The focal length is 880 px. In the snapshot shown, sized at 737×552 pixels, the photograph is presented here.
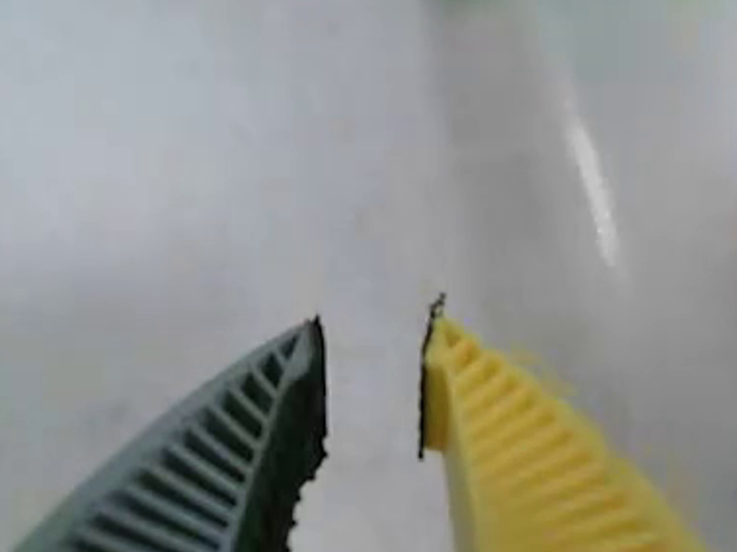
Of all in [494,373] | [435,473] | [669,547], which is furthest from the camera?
[435,473]

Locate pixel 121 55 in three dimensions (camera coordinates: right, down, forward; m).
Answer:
(-0.060, -0.054, 0.213)

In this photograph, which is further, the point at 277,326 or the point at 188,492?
the point at 277,326

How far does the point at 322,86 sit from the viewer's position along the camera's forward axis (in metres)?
0.207

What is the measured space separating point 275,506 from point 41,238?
0.123m

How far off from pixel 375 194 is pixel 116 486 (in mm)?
114

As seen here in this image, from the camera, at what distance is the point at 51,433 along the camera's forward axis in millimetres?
195

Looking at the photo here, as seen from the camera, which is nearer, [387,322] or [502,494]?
[502,494]

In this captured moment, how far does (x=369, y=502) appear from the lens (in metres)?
0.186

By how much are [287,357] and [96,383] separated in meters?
0.086

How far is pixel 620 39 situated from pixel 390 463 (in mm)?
110

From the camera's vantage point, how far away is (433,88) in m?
0.204

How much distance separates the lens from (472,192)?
0.650 ft

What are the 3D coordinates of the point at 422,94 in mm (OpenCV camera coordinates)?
(13, -43, 204)

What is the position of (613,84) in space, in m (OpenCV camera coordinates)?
(0.057, -0.044, 0.200)

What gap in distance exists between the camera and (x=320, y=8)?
0.693 feet

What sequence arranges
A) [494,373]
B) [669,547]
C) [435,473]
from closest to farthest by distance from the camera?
[669,547]
[494,373]
[435,473]

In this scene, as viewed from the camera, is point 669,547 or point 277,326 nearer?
point 669,547

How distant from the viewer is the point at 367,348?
0.633 feet

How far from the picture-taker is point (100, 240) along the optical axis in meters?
0.204

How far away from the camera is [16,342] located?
200mm

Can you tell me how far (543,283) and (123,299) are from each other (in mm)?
94

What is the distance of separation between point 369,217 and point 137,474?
108mm
